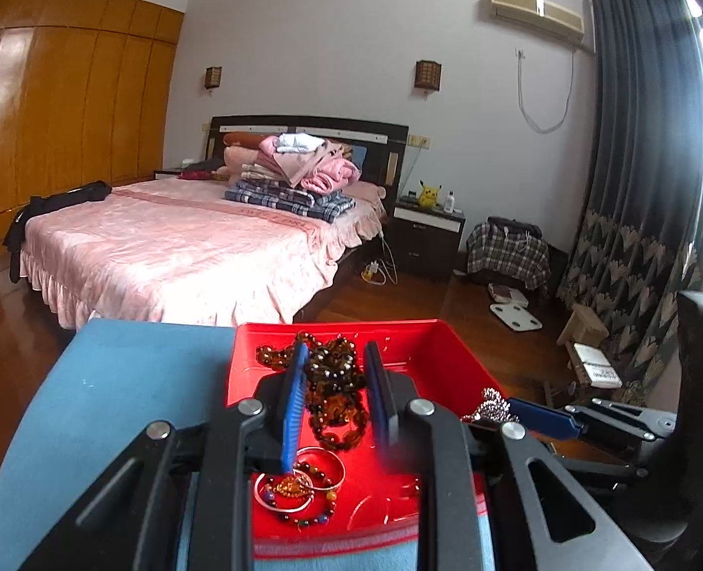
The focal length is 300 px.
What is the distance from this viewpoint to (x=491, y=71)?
1.73 m

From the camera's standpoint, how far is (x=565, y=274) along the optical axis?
1860mm

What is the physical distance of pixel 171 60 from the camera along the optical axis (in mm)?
2374

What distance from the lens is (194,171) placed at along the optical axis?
211.3 centimetres

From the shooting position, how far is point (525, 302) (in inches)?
73.77

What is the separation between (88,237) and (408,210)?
1794 mm

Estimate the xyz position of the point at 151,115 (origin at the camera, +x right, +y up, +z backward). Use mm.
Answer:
(-2270, 1947, -2519)

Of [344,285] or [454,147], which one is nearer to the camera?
[344,285]

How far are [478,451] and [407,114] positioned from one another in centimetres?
247.7

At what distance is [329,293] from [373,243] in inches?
25.87

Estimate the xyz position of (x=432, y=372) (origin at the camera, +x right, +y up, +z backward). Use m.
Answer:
(0.103, -0.109, -0.362)

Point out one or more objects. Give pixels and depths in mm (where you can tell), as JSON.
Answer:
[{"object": "bead bracelet", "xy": [300, 487]}, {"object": "red plastic box", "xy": [453, 363], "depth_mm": 332}, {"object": "pink bed", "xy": [186, 245], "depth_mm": 776}, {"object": "dark nightstand", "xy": [428, 230], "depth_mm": 1959}, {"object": "wooden wardrobe", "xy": [63, 117]}]

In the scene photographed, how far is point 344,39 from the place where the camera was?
195.2 centimetres

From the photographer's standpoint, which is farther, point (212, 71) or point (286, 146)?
point (212, 71)

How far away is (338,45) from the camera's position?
198.9cm

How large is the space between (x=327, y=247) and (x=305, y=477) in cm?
116.6

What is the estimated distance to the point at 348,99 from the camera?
216.4 cm
